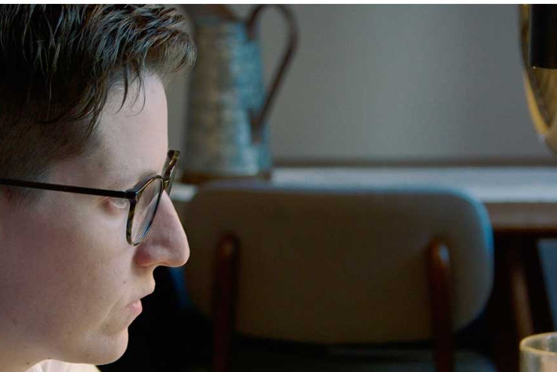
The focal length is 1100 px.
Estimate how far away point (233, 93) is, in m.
2.383
